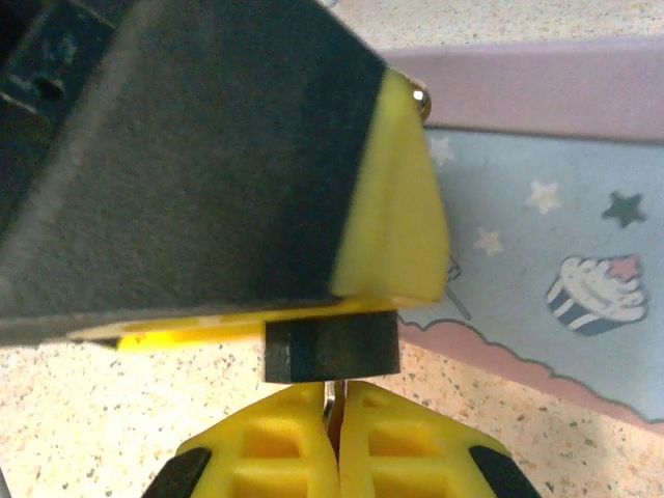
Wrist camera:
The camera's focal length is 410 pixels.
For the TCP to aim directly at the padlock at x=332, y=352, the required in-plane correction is 2mm left and 22mm up.
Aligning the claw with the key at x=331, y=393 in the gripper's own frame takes 2mm left and 9mm up.
